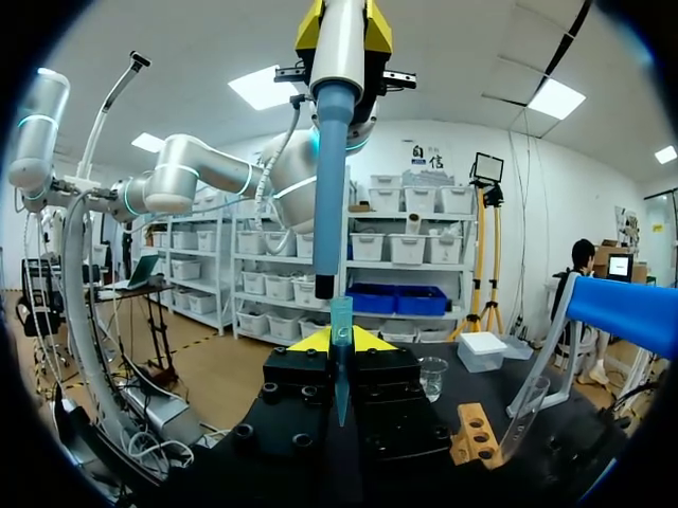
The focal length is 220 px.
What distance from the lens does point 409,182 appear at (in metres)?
2.277

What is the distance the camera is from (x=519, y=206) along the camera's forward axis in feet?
6.430

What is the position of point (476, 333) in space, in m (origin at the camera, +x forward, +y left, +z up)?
(0.525, -0.382, -0.250)

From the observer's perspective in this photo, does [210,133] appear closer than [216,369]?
No

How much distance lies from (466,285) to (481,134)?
180.2 cm

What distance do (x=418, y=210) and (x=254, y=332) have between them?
198.9cm

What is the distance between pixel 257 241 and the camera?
212.7 cm

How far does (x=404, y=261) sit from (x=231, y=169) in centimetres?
148.1

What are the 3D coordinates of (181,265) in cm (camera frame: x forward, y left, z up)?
(242.3, 216.9, -24.1)

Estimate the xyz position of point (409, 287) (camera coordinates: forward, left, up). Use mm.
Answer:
(2229, -686, -417)

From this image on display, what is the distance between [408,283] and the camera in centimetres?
227.4

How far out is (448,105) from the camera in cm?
187.1

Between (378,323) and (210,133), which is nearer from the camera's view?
(378,323)

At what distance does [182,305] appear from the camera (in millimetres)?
2451

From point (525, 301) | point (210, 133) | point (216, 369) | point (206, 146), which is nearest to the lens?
point (206, 146)

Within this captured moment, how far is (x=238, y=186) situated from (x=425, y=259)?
65.05 inches

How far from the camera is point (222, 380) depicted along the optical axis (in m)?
1.327

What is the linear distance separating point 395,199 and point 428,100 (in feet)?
3.987

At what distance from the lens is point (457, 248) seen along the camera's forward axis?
5.457 ft

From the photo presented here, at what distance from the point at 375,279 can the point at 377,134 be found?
167.5 centimetres

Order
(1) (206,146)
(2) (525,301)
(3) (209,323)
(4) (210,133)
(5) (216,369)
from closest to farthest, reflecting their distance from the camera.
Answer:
(1) (206,146)
(5) (216,369)
(2) (525,301)
(3) (209,323)
(4) (210,133)

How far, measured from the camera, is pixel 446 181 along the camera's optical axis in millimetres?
2181

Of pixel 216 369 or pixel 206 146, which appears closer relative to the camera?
pixel 206 146
